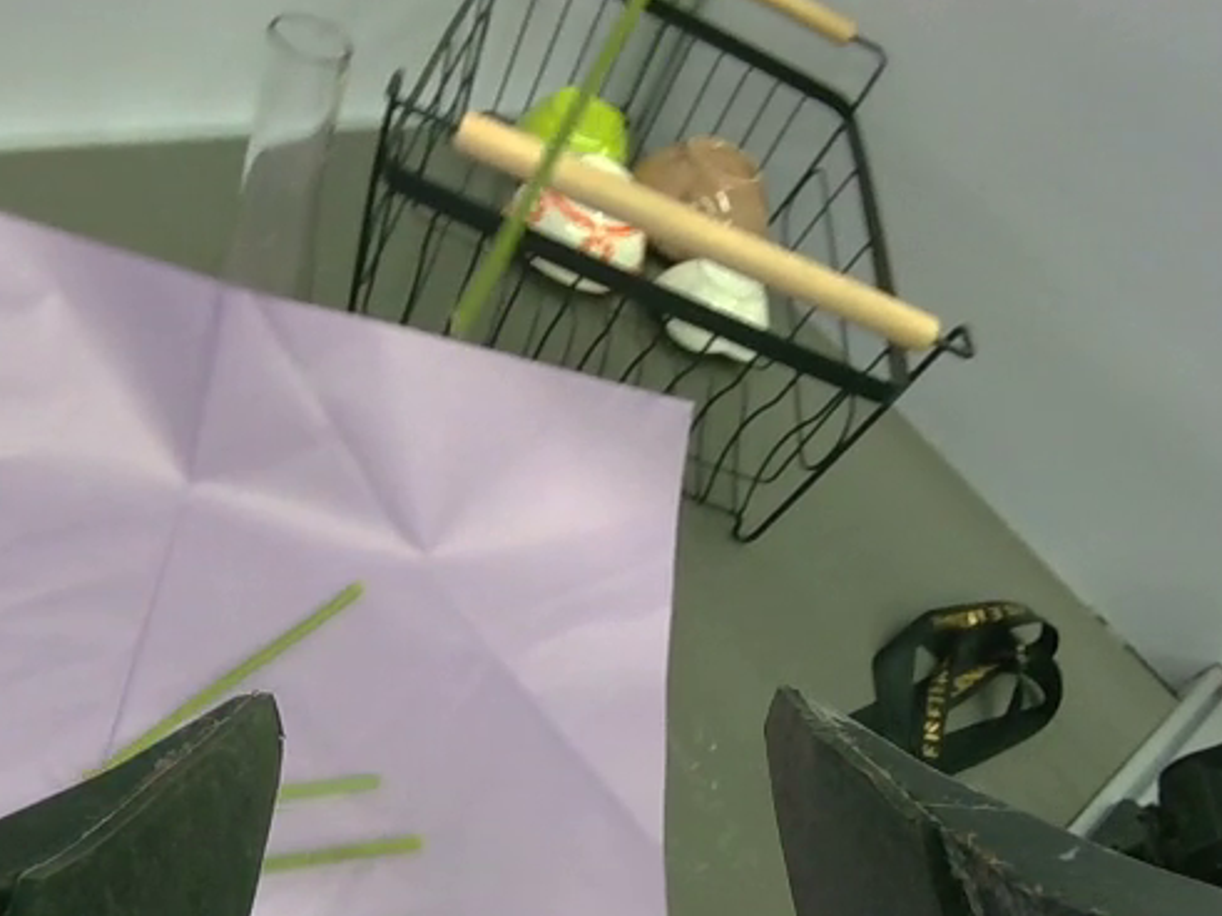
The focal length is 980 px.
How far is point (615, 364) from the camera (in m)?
0.699
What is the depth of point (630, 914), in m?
0.461
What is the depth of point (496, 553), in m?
0.544
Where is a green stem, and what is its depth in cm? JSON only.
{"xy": [508, 240], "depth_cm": 47.6}
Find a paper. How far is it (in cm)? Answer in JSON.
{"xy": [11, 514], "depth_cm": 46.3}
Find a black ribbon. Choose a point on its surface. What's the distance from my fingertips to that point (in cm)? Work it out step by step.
Where the fingertips would meet: at (519, 717), depth ≈ 14.9 cm
Black ribbon: at (974, 640), depth ≈ 64.3 cm
Ahead = object depth − fingertip depth = 64.3 − 14.9 = 49.4 cm
Right of the fingertips ≈ 30.6 cm
Down from the fingertips ≈ 1.4 cm
Distance = √(ahead² + right² + down²) = √(49.4² + 30.6² + 1.4²) = 58.1 cm
